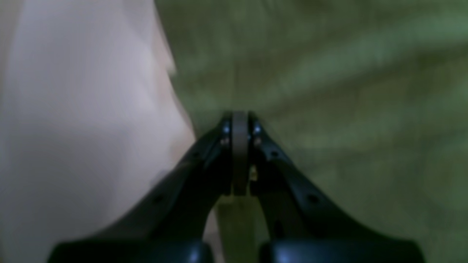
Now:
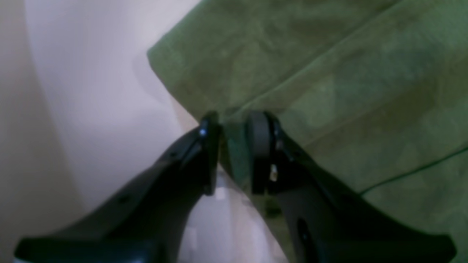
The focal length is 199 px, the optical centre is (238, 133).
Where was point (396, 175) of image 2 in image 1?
[354, 152]
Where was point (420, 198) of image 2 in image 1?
[373, 182]
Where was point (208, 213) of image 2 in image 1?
[142, 161]
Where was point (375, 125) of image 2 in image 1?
[342, 94]
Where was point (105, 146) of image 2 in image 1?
[46, 50]
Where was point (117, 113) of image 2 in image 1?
[79, 14]
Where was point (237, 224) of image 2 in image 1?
hidden
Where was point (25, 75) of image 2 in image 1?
out of view
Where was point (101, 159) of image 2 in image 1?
[33, 65]
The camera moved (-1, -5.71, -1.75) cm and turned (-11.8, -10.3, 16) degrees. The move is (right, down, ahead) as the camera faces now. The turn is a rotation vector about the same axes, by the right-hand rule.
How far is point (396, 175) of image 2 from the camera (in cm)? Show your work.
In image 1: (354, 152)
Lens distortion: small
Corrected for the turn = (354, 152) rotated by (11.8, 10.3, -16) degrees = (406, 67)
Parallax in y = 67 − 175 = -108 px
Pixels from centre = 67 − 133 = -66 px
Depth = (focal length × move down − pixels from centre × move ahead) ÷ parallax = (199 × (-5.71) − (-66) × (-1.75)) ÷ (-108) = (-1136.29 − 115.5) ÷ (-108) = -1251.79 ÷ (-108) = 11.6 cm
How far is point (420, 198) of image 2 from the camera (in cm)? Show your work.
In image 1: (373, 182)
Lens distortion: small
Corrected for the turn = (373, 182) rotated by (11.8, 10.3, -16) degrees = (435, 95)
Parallax in y = 95 − 198 = -103 px
Pixels from centre = 95 − 133 = -38 px
Depth = (focal length × move down − pixels from centre × move ahead) ÷ parallax = (199 × (-5.71) − (-38) × (-1.75)) ÷ (-103) = (-1136.29 − 66.5) ÷ (-103) = -1202.79 ÷ (-103) = 11.7 cm
